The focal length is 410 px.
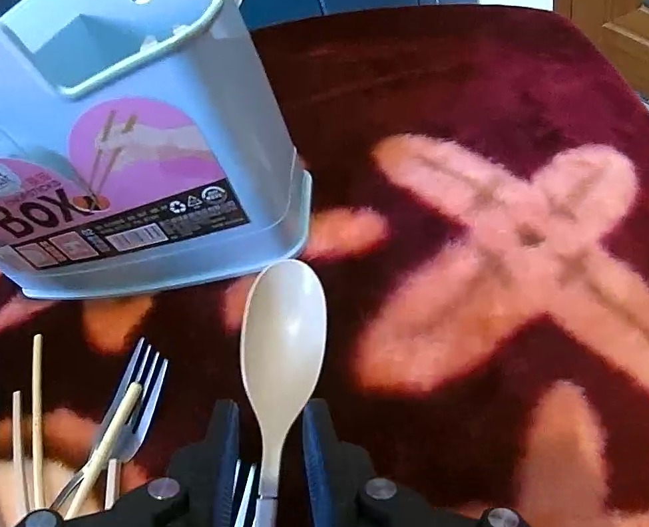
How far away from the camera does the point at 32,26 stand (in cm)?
12.3

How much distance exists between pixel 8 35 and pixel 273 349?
13.5cm

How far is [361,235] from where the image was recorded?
0.570 ft

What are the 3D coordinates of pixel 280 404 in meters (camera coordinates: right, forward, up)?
(-0.013, 0.124, -0.045)

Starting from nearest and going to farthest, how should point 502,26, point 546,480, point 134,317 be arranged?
point 546,480 → point 134,317 → point 502,26

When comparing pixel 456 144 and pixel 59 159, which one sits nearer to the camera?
pixel 59 159

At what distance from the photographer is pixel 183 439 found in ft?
0.430

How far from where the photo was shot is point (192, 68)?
0.104 m

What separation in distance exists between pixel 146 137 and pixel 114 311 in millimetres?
100

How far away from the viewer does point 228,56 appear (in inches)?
4.59

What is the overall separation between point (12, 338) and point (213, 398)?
0.494ft

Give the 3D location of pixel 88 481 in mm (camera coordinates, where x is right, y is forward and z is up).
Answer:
(-89, 120, -82)

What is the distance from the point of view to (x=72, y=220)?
0.474ft

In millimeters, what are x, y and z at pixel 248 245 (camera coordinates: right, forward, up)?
(-31, 166, 8)

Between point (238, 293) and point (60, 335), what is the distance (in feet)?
0.339

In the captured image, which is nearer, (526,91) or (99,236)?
(99,236)

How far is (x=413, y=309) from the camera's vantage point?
0.147m

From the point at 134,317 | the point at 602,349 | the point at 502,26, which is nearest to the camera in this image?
the point at 602,349

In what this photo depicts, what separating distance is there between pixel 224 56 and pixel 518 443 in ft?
0.492

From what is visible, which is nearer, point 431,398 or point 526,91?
point 431,398

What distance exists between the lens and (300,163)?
0.197 m

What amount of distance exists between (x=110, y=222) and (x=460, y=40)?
27.0 centimetres

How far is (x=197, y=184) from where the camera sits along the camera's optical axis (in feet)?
0.453
